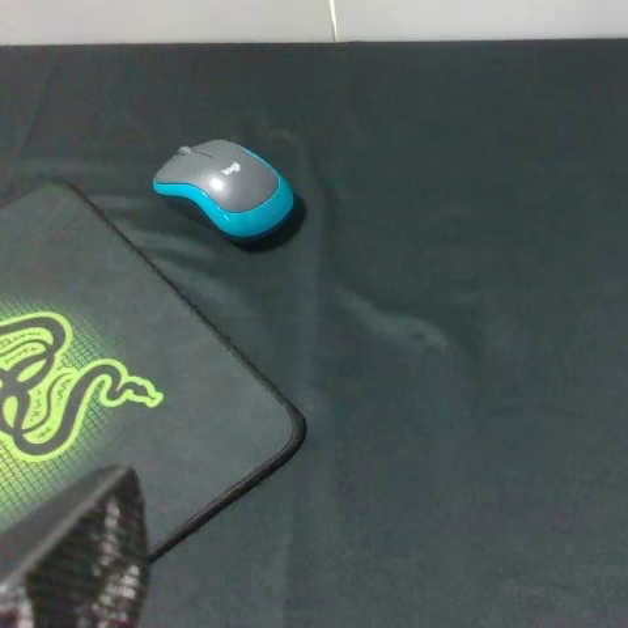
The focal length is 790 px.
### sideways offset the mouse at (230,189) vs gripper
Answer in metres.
0.112 left

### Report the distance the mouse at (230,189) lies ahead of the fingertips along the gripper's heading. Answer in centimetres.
35.9

